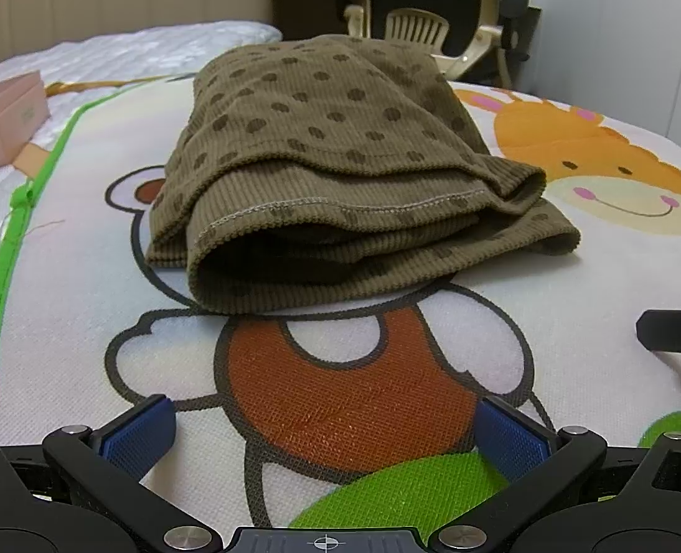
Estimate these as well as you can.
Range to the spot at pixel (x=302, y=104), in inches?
The depth is 9 inches.
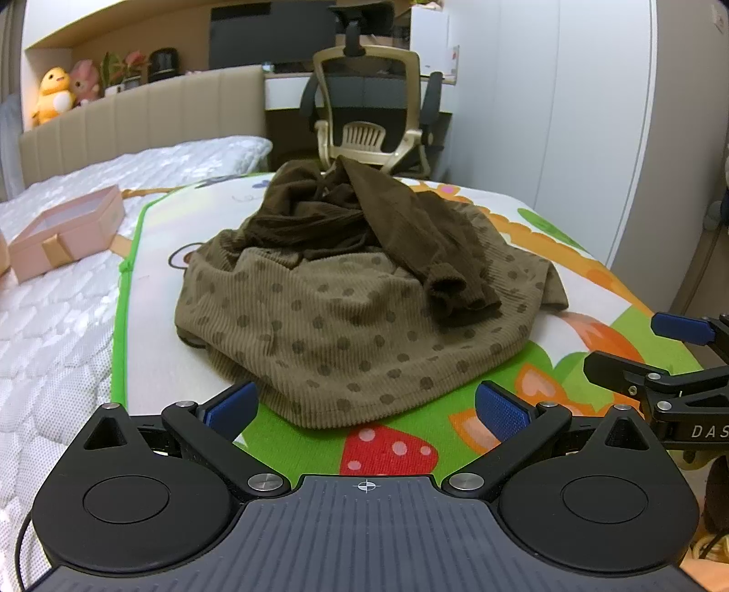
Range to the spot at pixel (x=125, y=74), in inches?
The depth is 43 inches.
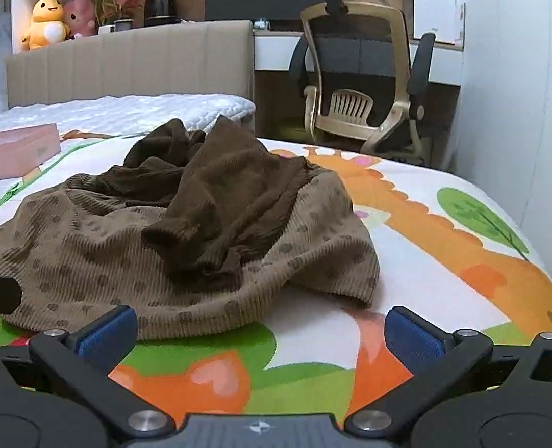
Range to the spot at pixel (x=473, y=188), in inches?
The depth is 21 inches.
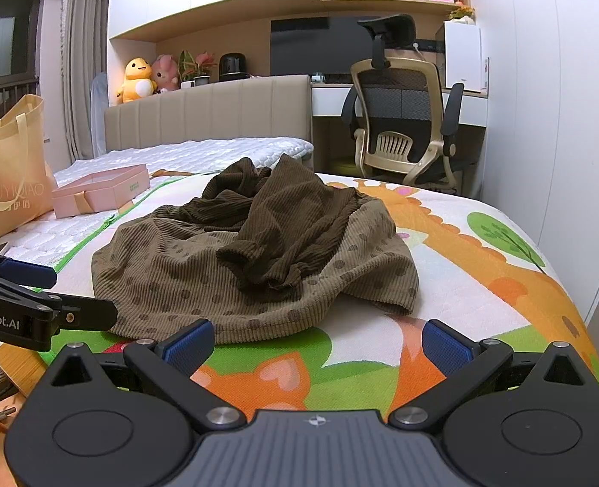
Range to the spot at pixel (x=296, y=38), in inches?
The depth is 68 inches.
